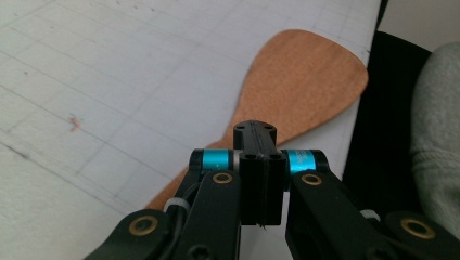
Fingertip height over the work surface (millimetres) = 20
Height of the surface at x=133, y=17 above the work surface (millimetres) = 0
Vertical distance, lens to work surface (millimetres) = 117
